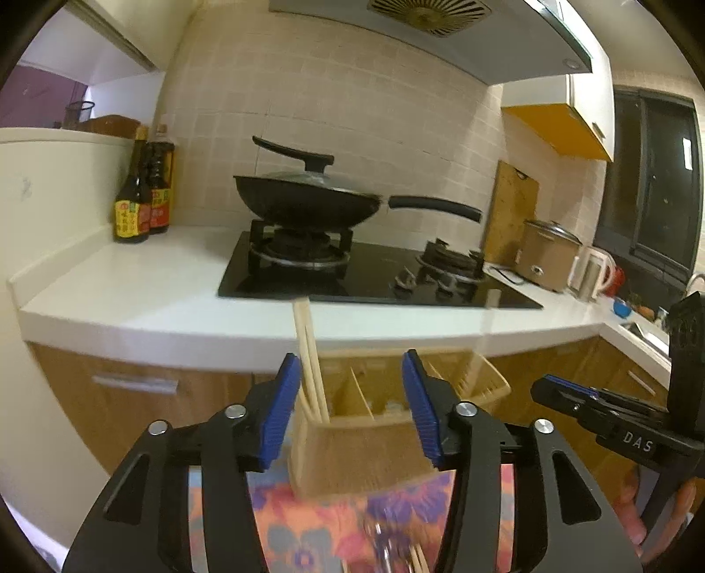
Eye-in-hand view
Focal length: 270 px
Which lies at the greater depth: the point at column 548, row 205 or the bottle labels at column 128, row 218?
point at column 548, row 205
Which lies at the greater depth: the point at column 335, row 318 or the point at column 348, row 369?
point at column 335, row 318
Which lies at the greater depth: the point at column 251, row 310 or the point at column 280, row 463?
point at column 251, row 310
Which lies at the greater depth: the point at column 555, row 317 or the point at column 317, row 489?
point at column 555, row 317
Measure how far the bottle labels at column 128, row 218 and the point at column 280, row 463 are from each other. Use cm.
58.3
